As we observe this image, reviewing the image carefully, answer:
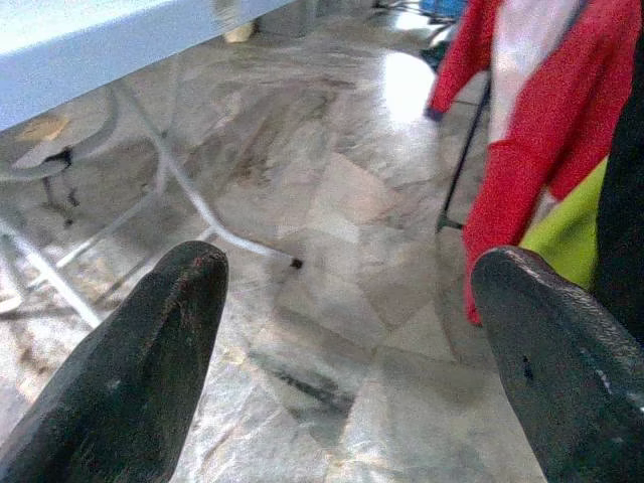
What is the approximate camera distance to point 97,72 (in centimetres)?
31.2

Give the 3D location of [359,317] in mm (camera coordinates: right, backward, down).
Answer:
(79, -944, 177)

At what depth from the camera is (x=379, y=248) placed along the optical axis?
3.587 feet

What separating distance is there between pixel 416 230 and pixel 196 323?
1094 mm

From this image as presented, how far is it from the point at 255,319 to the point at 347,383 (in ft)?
0.839

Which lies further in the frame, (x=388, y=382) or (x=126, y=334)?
(x=388, y=382)

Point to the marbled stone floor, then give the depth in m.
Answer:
[332,211], 1.188 m

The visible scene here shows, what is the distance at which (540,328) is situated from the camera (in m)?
0.072

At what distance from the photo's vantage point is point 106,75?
0.319 metres

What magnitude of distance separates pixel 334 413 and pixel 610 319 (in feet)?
2.654

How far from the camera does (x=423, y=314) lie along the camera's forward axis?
0.954 metres

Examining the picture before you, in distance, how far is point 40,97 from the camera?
0.932 feet

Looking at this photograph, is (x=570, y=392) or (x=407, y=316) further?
(x=407, y=316)

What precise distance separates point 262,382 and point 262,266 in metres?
0.305

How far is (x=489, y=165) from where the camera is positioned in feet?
2.060

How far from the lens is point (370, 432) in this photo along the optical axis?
2.571 ft

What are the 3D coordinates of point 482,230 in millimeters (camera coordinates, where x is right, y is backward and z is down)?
(238, -621, -14)
